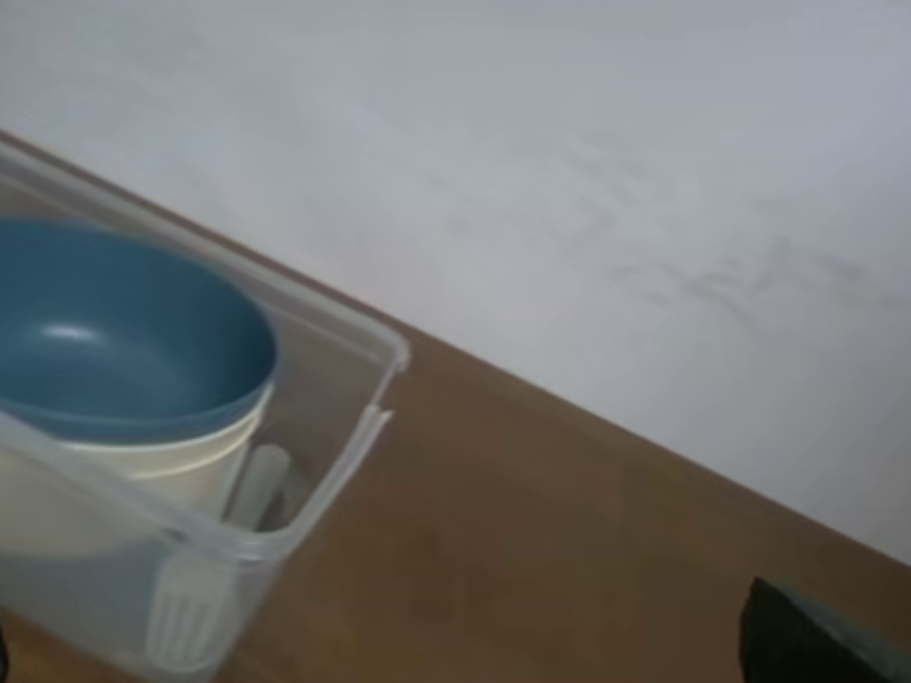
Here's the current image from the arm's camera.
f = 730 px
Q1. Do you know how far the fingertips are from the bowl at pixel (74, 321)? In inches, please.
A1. Distance is 12.6 in.

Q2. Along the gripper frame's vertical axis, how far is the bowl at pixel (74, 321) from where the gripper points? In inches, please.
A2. Move the gripper 2.6 in down.

